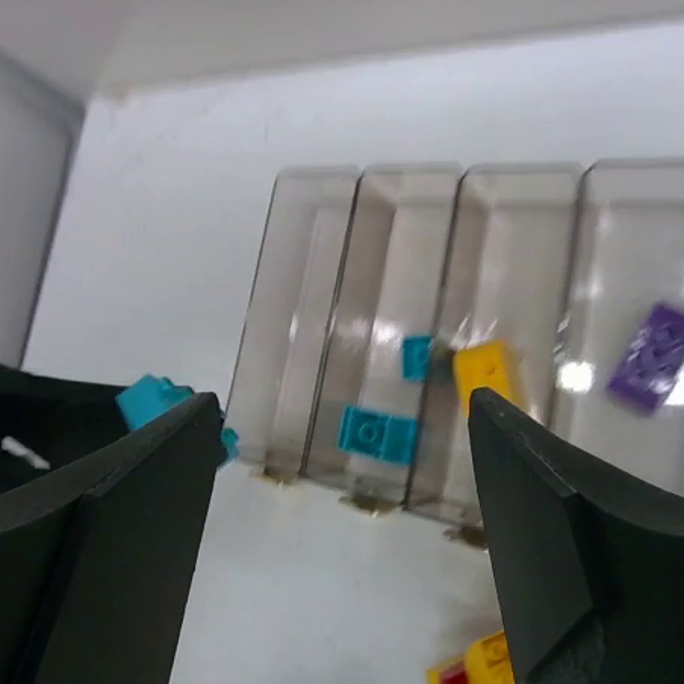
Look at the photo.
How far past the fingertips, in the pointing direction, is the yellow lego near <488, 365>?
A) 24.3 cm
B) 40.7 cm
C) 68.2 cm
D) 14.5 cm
D
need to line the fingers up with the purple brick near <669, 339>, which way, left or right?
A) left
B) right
B
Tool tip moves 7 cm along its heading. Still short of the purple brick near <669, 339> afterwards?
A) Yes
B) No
A
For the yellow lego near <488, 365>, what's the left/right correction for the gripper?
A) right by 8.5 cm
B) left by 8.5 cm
A
